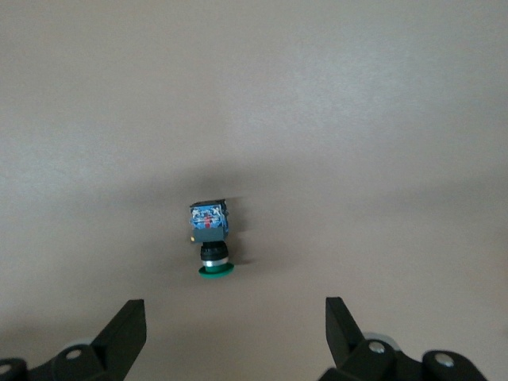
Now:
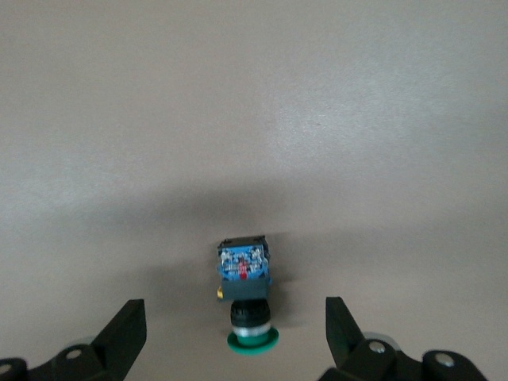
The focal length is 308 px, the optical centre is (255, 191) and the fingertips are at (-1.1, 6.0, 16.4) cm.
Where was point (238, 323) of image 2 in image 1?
[205, 257]
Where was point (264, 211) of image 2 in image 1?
[225, 182]
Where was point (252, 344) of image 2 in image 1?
[214, 271]
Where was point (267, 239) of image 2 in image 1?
[226, 201]
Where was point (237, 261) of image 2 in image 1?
[203, 215]
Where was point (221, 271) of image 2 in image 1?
[192, 223]
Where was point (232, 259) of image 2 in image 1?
[200, 214]
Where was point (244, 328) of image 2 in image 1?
[209, 261]
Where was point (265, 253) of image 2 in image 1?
[223, 211]
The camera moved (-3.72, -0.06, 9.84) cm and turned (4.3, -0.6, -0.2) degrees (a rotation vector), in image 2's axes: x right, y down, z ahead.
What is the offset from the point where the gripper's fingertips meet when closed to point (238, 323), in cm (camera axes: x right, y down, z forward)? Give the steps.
In image 1: (205, 257)
Lens distortion: small
Corrected for the turn = (205, 257) rotated by (-4.3, 0.6, 0.2) degrees = (207, 281)
Shift in y = 281 − 323 = -42 px
Pixels from centre = 281 − 191 = 90 px
Depth = (focal length × move down − pixels from centre × move ahead) / shift = (308 × (-0.06) − 90 × 9.84) / (-42) = (-18.48 − 885.6) / (-42) = -904.08 / (-42) = 21.5 cm
Right of the camera = (x − centre x) × depth / focal length = (238 − 255) × 21.5 / 308 = -1.2 cm
Down from the camera = (y − centre y) × depth / focal length = (323 − 191) × 21.5 / 308 = 9.2 cm
Offset = (right, down, depth) − fingertips = (-1.2, 9.2, 21.5) − (-1.1, 6.0, 16.4) = (-0.1, 3.2, 5.1) cm
Between the fingers? no
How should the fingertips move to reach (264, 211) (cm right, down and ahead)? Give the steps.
In image 1: (225, 182)
Lens distortion: small
Corrected for the turn = (225, 182) rotated by (-4.3, 0.6, 0.2) degrees = (228, 205)
Shift in x = 228 − 264 = -36 px
Pixels from centre = 228 − 255 = -27 px
Depth = (focal length × move right − pixels from centre × move ahead) / shift = (308 × (-3.72) − (-27) × 9.84) / (-36) = (-1145.76 − (-265.68)) / (-36) = -880.08 / (-36) = 24.4 cm
Right of the camera = (x − centre x) × depth / focal length = (264 − 255) × 24.4 / 308 = 0.7 cm
Down from the camera = (y − centre y) × depth / focal length = (211 − 191) × 24.4 / 308 = 1.6 cm
Offset = (right, down, depth) − fingertips = (0.7, 1.6, 24.4) − (-1.1, 6.0, 16.4) = (1.8, -4.4, 8.0) cm
Between the fingers? no
